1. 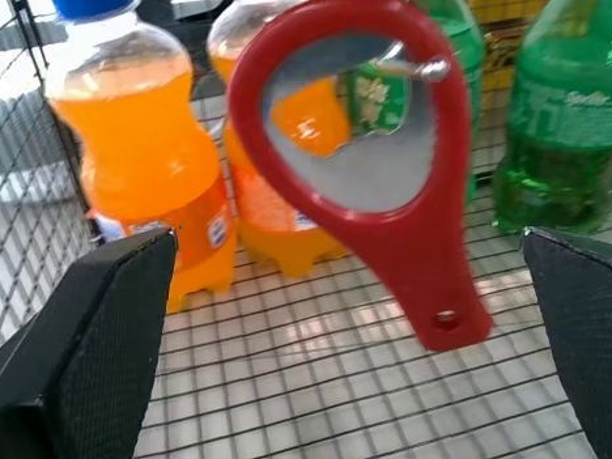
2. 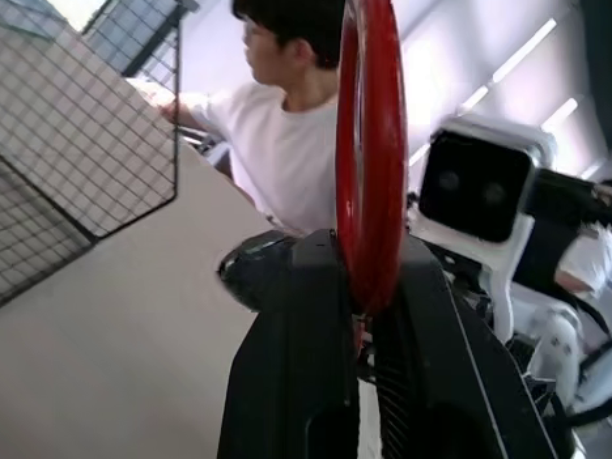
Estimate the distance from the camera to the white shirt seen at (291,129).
96.9 cm

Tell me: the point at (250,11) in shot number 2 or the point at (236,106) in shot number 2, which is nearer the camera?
the point at (250,11) in shot number 2

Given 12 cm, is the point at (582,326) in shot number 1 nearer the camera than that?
yes

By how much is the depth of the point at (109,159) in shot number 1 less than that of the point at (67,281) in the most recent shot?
11.7 cm

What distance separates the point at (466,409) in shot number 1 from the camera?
21.0 cm

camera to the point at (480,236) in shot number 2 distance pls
20.8 cm

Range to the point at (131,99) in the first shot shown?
20.0 cm

